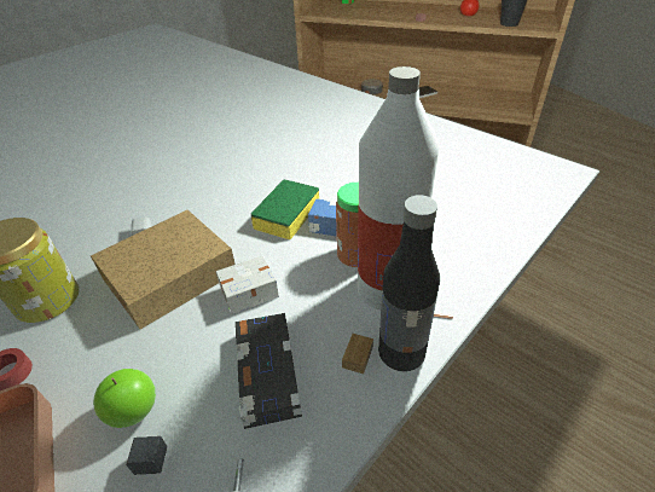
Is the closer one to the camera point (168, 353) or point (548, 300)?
point (168, 353)

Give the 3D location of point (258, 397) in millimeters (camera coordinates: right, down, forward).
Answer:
(-77, 167, 491)

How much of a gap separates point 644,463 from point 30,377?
1528mm

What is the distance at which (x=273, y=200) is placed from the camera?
75.2 cm

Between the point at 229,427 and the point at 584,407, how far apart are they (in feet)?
4.319

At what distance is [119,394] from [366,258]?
1.040 ft

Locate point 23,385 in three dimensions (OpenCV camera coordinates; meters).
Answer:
(-0.343, 0.157, 0.507)

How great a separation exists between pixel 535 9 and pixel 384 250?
1460 mm

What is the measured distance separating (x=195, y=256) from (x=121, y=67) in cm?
99.0

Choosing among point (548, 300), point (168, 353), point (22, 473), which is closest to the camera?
point (22, 473)

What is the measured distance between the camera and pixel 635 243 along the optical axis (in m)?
1.927

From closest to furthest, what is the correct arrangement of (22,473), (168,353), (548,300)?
(22,473) → (168,353) → (548,300)

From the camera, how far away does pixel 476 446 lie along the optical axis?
4.287 feet

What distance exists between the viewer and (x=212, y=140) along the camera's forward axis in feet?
3.219

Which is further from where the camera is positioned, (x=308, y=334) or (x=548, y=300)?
(x=548, y=300)

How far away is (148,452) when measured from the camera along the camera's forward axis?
1.477ft

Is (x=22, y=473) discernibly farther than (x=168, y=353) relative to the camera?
No

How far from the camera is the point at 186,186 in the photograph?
2.793 feet

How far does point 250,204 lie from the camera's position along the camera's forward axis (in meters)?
0.801

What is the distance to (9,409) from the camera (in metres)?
0.518

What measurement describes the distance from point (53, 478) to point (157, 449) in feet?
0.372

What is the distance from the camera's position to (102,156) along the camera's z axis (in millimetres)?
946

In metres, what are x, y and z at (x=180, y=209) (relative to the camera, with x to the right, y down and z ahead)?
(-0.263, -0.065, 0.798)
